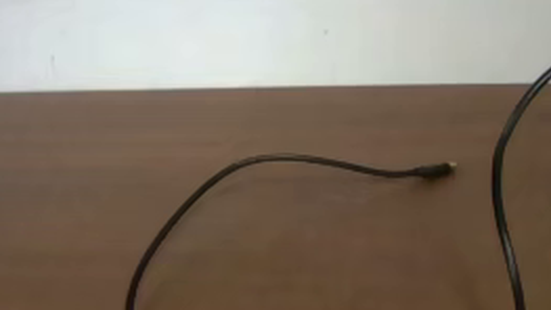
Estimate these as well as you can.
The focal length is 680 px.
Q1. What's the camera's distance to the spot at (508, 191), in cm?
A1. 44.8 cm, roughly.

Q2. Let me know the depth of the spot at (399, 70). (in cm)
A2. Approximately 61.8 cm.

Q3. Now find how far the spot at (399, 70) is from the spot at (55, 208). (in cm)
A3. Roughly 31.3 cm.

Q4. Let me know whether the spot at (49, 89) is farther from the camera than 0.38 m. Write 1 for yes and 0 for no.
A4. 1

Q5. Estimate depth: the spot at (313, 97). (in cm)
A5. I'd estimate 62.1 cm.

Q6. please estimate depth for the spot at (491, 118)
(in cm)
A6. I'd estimate 54.4 cm.

